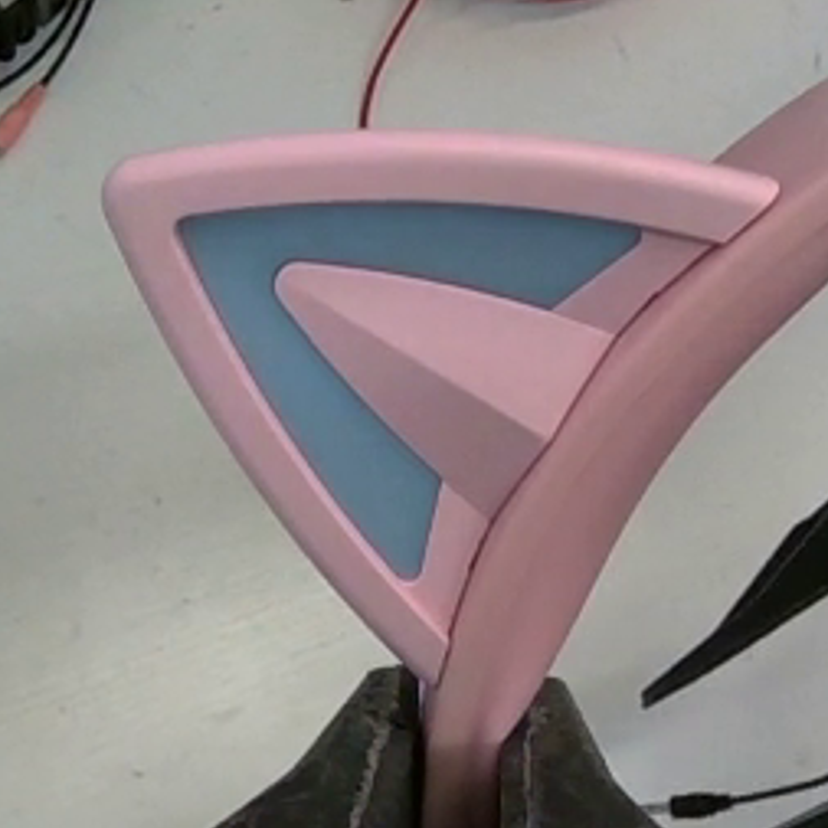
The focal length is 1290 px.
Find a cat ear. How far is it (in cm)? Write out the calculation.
Location: (387, 309)
Endpoints: (203, 149), (569, 408)
Size in pixels = sqrt((569 - 203)^2 + (408 - 149)^2) = 448 px
Physical size ≈ 3.6 cm
Distance = focal length * physical size / size in pixels = 1290 * 3.6 / 448 = 10.4 cm
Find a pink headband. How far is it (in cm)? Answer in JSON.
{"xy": [538, 407], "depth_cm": 11.1}
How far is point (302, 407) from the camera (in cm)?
11.1
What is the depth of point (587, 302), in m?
0.107
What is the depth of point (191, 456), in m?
0.484
